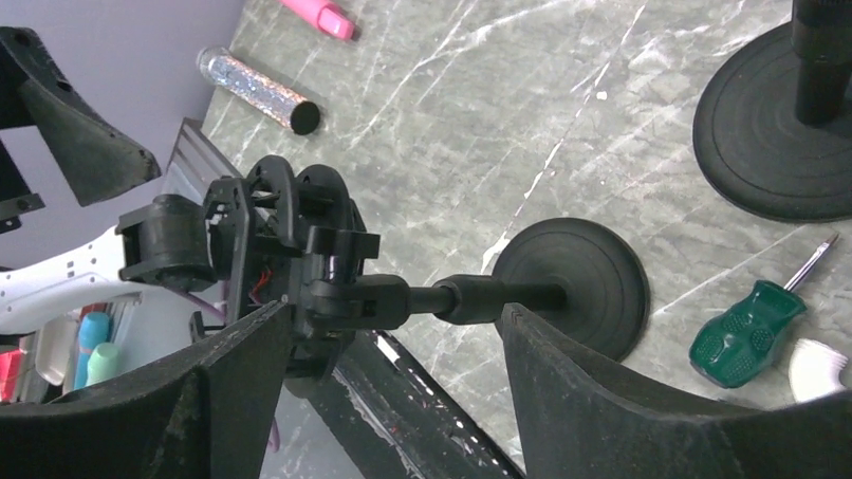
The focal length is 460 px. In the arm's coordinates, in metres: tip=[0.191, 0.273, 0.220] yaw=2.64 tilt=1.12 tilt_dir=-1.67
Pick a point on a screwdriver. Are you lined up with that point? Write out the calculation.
Screwdriver: at (738, 343)
Going straight down, the gripper lands at: (593, 304)
Gap right in the picture ~ 0.078 m
Gap up in the picture ~ -0.020 m
Picture right, in the arm's axes = (cos(yaw), sin(yaw)) = (cos(2.64), sin(2.64)) = (-0.877, 0.481)
Picture up, in the arm's axes = (-sin(yaw), cos(yaw)) = (-0.481, -0.877)
Move = gap right * picture right + gap up * picture up = 0.078 * (-0.877, 0.481) + (-0.020) * (-0.481, -0.877) = (-0.059, 0.055) m
New position = tip + move = (0.191, 0.273) + (-0.059, 0.055) = (0.132, 0.328) m
Length of the move = sqrt((-0.059)**2 + 0.055**2) = 0.081 m
Lined up (within 0.02 m)? 0.081 >= 0.02, so no
